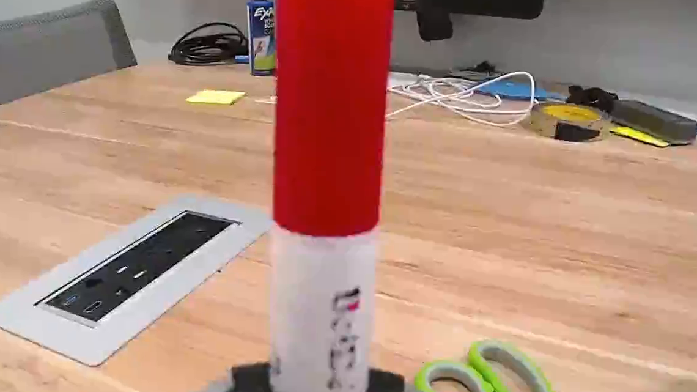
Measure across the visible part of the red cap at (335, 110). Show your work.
True size ~ 1.6 cm
Opposite edges: (276, 107), (385, 113)
Size in the image = sqrt((385 - 276)**2 + (113 - 107)**2) = 109 px
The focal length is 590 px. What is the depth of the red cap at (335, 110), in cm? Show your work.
Depth = focal length * true size / size in the image = 590 * 1.6 / 109 = 8.7 cm
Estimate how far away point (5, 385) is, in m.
0.347
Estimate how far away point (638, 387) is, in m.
0.354
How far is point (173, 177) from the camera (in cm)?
66.0
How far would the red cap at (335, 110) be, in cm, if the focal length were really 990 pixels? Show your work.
Depth = focal length * true size / size in the image = 990 * 1.6 / 109 = 14.5 cm
